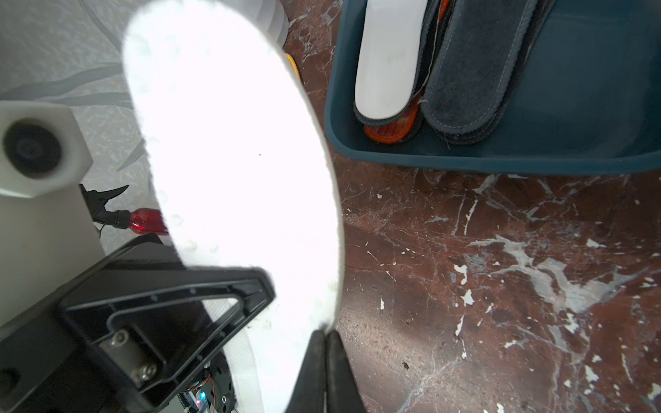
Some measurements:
How much further from the camera does the surface at 460,50 appear to be than the surface at 256,144?
=> 4.8 inches
how far away is the surface at 162,16 from the camera in this shot
=> 3.0 inches
Distance of the surface at 323,352 from the lens?
=> 3.1 inches
Work out how far the surface at 457,248 is from the camera's viewpoint.
=> 8.7 inches
Which is nearer to us in this shot, the surface at 583,353 or the surface at 308,116?
=> The surface at 308,116
